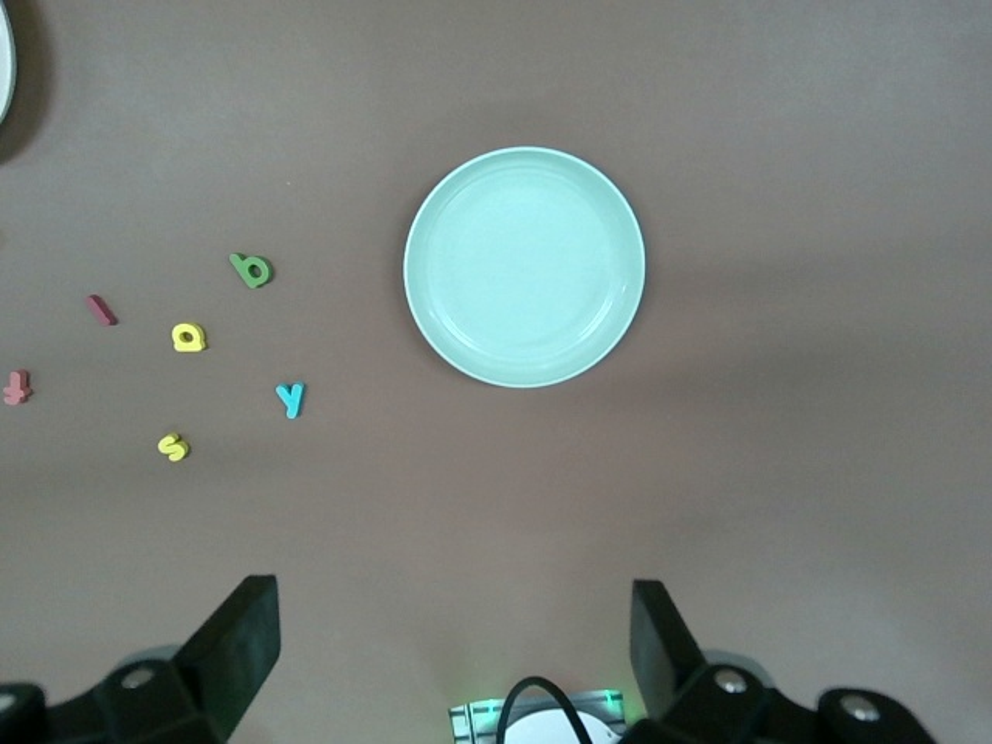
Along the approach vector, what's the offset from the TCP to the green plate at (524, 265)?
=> 36.5 cm
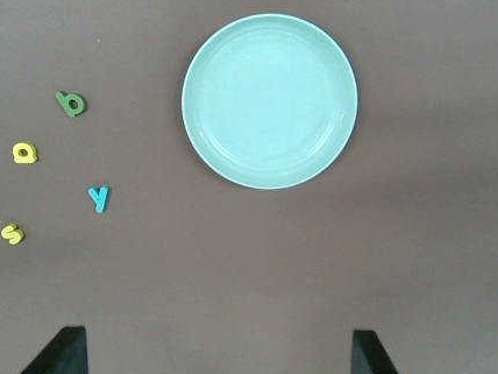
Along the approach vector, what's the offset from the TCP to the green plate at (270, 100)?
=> 38.0 cm
